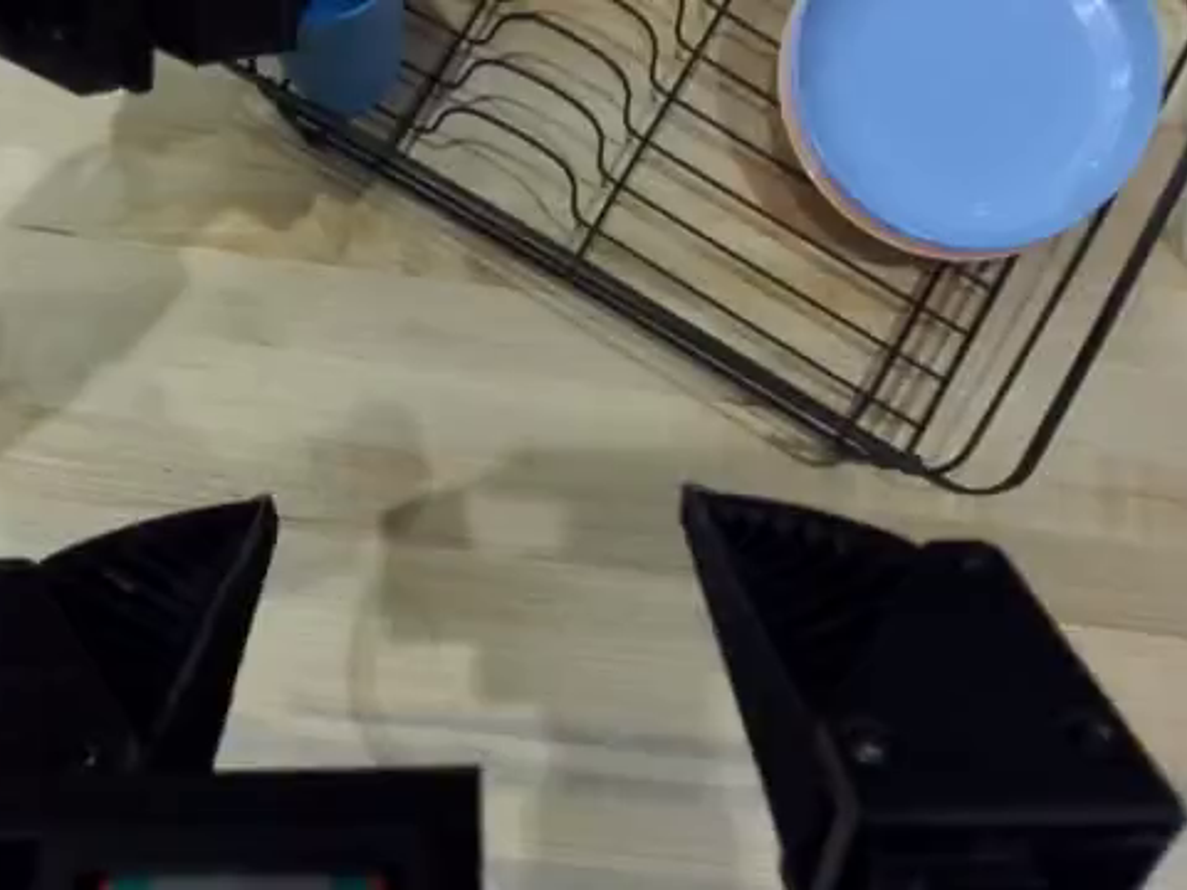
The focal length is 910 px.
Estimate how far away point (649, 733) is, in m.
0.455
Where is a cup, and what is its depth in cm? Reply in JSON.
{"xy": [344, 45], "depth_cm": 37.6}
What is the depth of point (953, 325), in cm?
47.4
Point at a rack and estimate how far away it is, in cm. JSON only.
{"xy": [656, 223], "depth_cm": 47.8}
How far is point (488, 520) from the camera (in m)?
0.462
